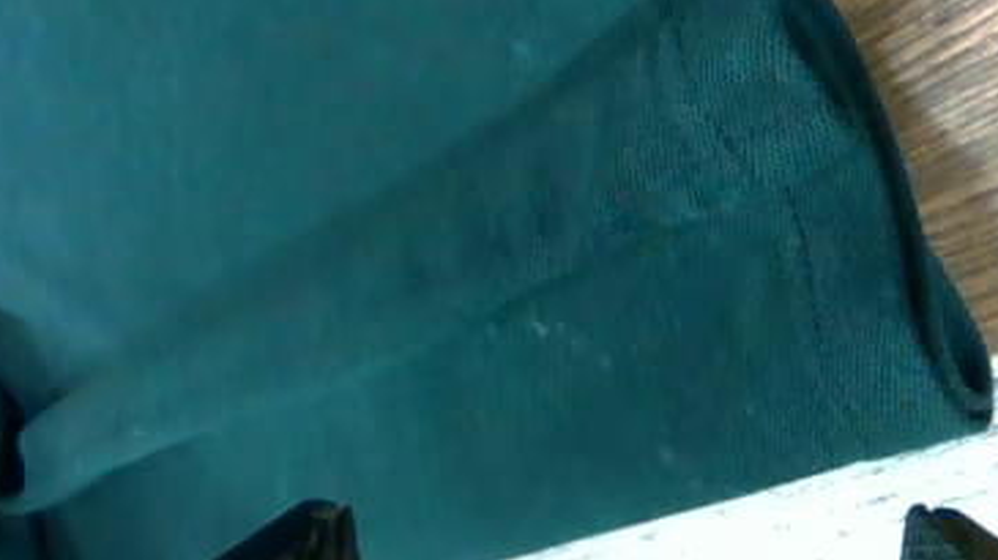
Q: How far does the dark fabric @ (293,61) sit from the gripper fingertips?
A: about 138 mm
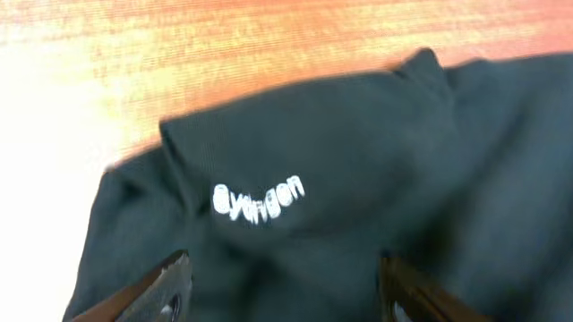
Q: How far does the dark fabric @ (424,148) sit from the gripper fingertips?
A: about 126 mm
